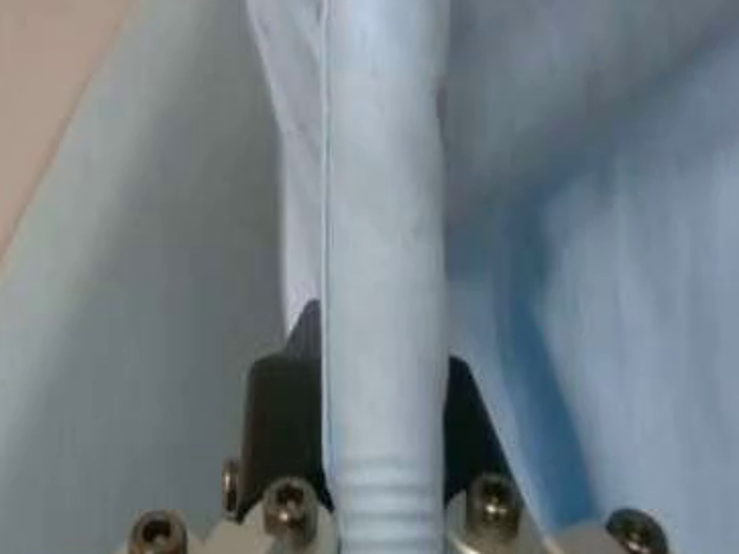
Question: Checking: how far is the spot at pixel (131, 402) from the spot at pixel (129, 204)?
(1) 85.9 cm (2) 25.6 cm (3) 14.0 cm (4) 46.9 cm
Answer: (3) 14.0 cm

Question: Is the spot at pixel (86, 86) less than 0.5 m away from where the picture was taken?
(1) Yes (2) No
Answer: (2) No

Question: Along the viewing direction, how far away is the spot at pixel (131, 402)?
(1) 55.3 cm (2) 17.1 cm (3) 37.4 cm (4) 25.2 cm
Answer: (1) 55.3 cm

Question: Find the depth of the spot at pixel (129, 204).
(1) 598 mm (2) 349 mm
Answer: (1) 598 mm

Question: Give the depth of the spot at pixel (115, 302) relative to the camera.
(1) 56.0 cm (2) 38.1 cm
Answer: (1) 56.0 cm

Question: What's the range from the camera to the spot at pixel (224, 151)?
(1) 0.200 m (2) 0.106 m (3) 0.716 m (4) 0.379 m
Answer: (3) 0.716 m

